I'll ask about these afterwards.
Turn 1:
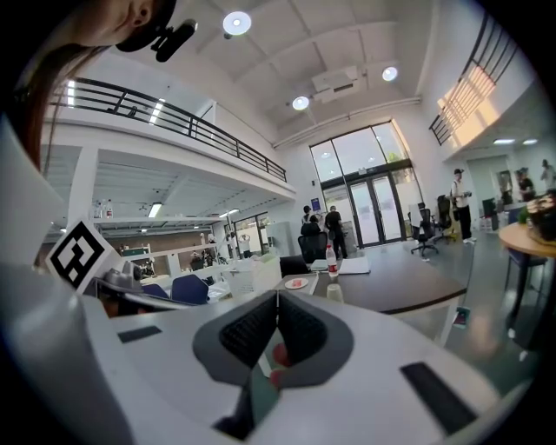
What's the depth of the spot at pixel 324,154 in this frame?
458 cm

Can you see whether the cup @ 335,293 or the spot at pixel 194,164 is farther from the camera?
the spot at pixel 194,164

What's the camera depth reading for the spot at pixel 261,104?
364 cm

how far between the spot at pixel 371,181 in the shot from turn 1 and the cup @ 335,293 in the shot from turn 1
478 cm

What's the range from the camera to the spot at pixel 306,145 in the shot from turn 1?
467 cm

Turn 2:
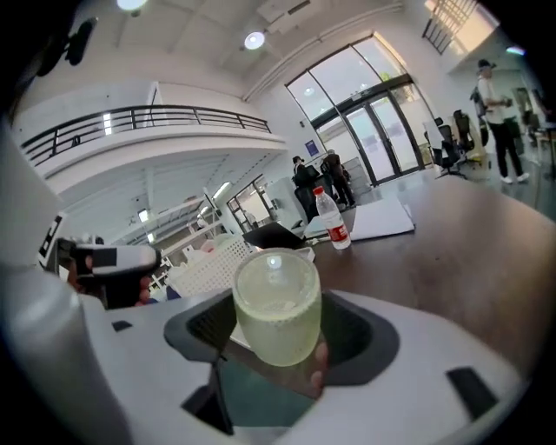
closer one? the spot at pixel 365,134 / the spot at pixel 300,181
the spot at pixel 300,181

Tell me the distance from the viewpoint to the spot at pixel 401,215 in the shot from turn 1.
336 cm

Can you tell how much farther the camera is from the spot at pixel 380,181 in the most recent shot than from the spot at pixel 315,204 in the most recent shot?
154 cm

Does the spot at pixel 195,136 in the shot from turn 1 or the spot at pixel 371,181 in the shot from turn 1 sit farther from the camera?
the spot at pixel 371,181 in the shot from turn 1

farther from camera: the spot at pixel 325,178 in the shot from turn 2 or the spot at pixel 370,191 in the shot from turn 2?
the spot at pixel 370,191 in the shot from turn 2

